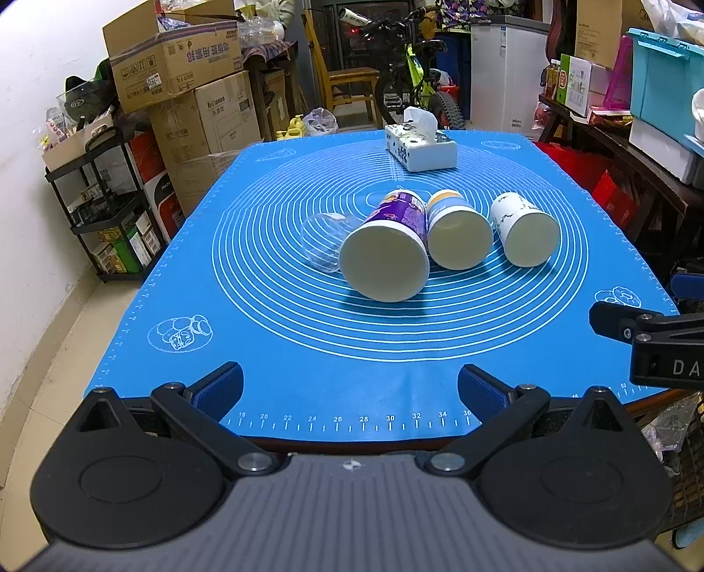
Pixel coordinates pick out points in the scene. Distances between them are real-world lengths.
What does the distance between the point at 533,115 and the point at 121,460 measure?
1.75 meters

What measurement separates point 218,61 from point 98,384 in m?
1.13

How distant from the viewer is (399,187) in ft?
1.58

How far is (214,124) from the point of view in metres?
0.97

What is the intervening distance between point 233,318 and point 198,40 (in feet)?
3.38

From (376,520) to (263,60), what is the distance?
4.679 feet

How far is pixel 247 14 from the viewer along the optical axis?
135.5 cm

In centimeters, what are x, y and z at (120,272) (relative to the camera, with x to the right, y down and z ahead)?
(-92.0, -5.9, 107.1)

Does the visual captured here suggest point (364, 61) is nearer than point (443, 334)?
No

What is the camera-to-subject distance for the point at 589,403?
72mm

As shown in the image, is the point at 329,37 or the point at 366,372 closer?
the point at 366,372

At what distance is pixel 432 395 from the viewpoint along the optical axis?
236 mm

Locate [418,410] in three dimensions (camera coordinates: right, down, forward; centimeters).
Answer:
(4.9, 9.1, 22.9)

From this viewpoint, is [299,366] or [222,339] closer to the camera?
[299,366]

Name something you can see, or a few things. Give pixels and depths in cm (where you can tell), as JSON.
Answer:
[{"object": "white cup", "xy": [526, 231], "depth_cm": 30.1}, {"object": "clear plastic cup", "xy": [324, 244]}, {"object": "blue mat", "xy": [308, 361], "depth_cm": 27.1}, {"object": "tissue box", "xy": [420, 150], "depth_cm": 48.7}, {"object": "purple cup", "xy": [387, 255], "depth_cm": 27.9}, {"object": "black shelf", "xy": [110, 207], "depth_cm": 87.0}]

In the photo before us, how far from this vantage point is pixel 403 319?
294 millimetres

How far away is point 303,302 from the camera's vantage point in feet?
1.06

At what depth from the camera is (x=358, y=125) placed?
86.14 inches
